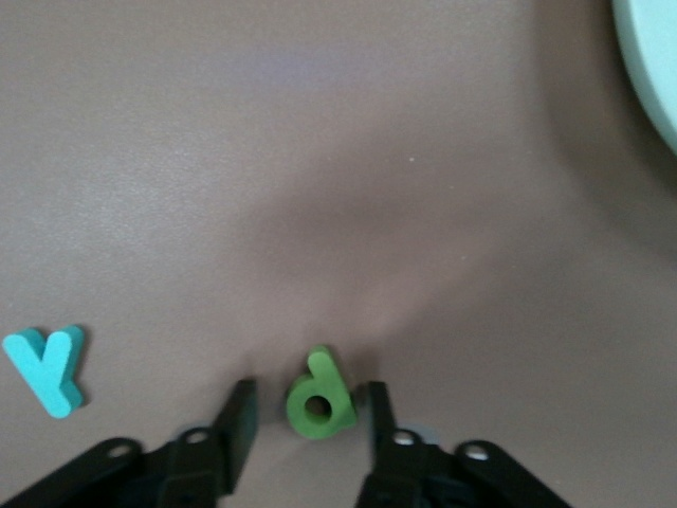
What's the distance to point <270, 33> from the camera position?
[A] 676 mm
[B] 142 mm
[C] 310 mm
B
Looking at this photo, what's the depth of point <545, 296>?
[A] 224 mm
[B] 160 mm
B
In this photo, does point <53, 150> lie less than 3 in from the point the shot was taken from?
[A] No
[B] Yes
A
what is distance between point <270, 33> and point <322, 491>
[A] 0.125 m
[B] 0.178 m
B
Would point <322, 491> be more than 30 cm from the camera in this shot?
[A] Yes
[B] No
B
